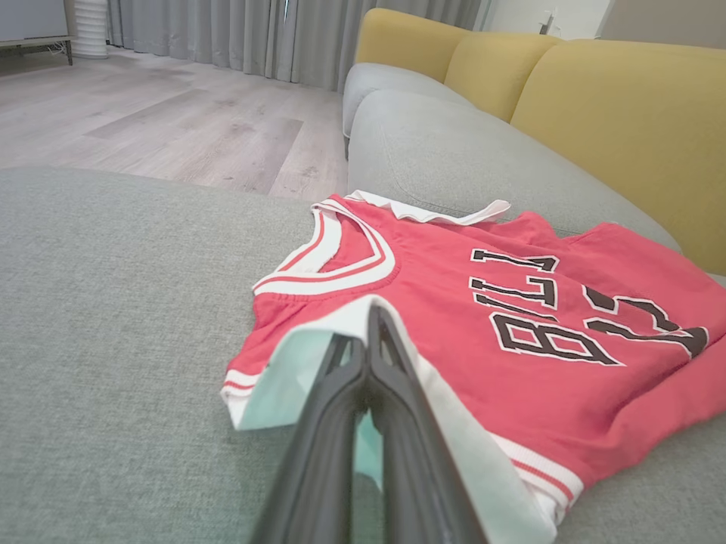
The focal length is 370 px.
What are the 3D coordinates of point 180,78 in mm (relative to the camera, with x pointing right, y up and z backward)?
(-1223, 1300, -2483)

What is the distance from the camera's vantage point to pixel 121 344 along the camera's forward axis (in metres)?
0.164

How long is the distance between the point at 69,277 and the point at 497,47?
1998 millimetres

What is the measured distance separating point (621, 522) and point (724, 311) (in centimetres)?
23.0

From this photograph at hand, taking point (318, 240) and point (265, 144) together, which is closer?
point (318, 240)

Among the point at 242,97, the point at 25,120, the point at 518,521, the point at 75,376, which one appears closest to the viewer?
the point at 518,521

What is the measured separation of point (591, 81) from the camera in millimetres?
1050

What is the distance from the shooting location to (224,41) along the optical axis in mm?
3103

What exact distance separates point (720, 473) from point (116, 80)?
2.768 m

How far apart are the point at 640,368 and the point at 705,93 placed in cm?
82.7

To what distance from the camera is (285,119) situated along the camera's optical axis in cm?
211.8

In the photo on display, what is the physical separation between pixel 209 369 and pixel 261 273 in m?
0.081

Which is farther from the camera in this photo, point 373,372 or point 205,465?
point 205,465

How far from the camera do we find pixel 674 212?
0.708 meters

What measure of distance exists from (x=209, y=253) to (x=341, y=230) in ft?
0.328

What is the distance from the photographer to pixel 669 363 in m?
0.203

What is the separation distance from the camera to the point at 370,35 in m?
2.408

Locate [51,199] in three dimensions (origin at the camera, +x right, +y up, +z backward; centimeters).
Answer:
(-23.3, 5.4, -27.1)

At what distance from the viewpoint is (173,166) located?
4.125ft

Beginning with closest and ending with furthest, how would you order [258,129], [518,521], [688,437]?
[518,521], [688,437], [258,129]

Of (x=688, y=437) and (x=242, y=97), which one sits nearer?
(x=688, y=437)

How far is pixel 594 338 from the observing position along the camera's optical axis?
0.220 m

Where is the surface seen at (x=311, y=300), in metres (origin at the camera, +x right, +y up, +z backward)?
(-0.029, -0.016, -0.203)
